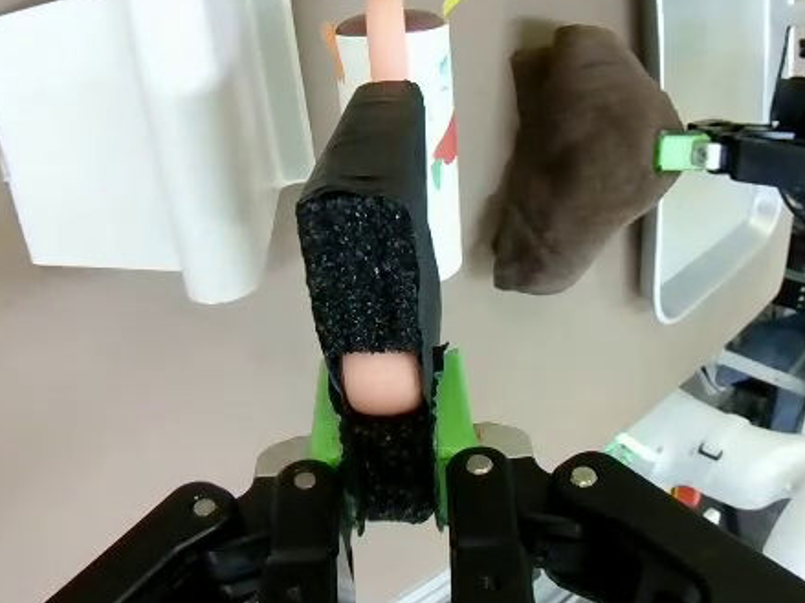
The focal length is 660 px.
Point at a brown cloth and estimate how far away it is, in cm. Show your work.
Pixel: (593, 110)
Edge pixels: (578, 278), (604, 30)
Span in the image = √((604 − 578)² + (278 − 30)²) = 249 px
Real span ≈ 15.6 cm
Distance from the camera = focal length × real span ÷ span in the image = 660 × 15.6 ÷ 249 = 41.3 cm
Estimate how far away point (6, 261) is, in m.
0.247
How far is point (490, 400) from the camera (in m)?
0.470
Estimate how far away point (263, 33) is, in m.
0.215
